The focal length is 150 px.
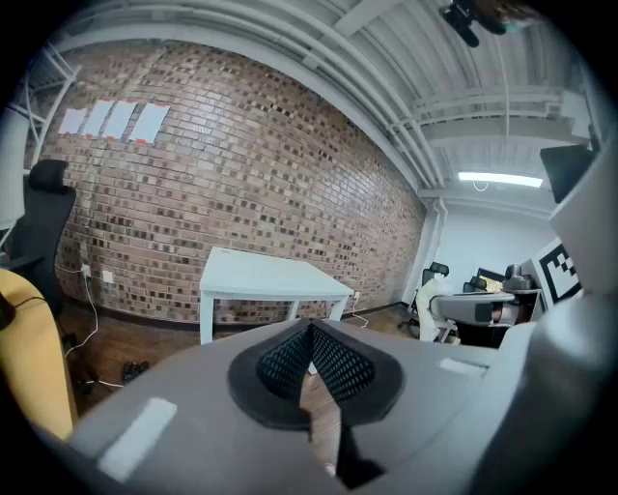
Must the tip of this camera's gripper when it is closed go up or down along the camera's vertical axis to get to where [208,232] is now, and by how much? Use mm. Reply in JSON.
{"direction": "up", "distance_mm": 155}

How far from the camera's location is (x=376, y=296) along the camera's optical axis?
89.71 inches

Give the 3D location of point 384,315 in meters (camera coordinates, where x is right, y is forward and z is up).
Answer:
(1.417, 2.334, -1.258)

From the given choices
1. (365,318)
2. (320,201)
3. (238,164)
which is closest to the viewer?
(238,164)

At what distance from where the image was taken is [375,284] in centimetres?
215.5

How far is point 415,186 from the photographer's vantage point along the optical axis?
7.715ft

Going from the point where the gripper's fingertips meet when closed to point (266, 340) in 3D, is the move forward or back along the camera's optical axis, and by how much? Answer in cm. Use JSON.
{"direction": "back", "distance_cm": 3.7}

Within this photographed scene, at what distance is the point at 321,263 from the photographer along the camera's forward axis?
147.3cm

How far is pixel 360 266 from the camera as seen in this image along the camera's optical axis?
1.835m

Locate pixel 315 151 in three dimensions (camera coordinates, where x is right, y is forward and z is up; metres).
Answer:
(0.072, 1.176, 0.868)

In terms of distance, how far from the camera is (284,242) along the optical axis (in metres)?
1.218

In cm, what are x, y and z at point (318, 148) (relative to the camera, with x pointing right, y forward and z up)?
(9.9, 118.1, 90.5)

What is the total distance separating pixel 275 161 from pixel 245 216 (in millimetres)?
484

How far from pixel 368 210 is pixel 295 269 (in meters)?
1.249

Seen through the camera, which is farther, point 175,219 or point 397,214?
point 397,214

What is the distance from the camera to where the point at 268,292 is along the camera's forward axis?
0.574 meters

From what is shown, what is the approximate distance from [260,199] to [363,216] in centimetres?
121.1

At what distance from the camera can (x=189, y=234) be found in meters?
0.833

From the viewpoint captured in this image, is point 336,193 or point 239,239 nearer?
point 239,239

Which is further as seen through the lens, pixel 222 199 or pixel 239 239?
pixel 239 239

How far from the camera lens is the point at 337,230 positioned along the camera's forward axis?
149.6 centimetres

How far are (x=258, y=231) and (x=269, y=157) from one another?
58.8cm

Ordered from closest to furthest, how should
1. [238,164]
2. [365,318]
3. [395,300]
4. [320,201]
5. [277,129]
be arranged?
[238,164] → [277,129] → [320,201] → [365,318] → [395,300]

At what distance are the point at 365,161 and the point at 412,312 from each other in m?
3.164

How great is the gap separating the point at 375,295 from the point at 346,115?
2574 mm

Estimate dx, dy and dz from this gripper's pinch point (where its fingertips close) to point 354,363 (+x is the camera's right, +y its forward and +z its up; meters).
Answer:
(0.016, -0.049, -0.007)

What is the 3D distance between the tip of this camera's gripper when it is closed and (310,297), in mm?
629
